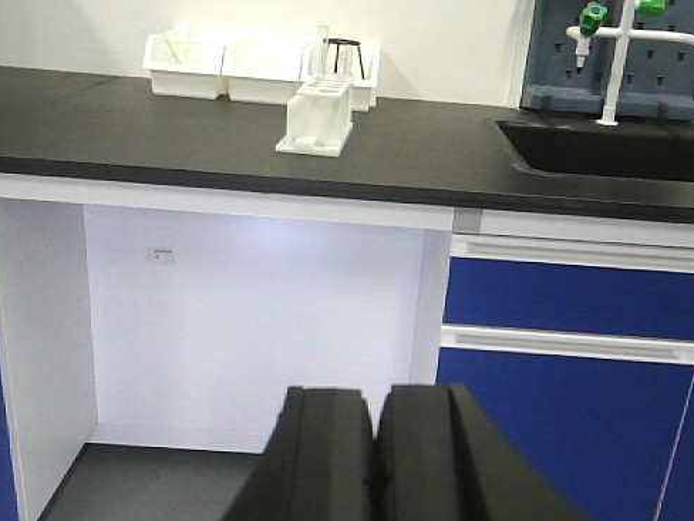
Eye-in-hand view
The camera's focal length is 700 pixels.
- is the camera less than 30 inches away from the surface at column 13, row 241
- nope
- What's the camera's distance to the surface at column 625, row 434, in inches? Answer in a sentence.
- From where the picture was taken, the surface at column 625, row 434 is about 42.8 inches away.
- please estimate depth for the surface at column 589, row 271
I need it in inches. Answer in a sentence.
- The depth of the surface at column 589, row 271 is 39.3 inches.
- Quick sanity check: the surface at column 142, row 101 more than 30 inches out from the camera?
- yep
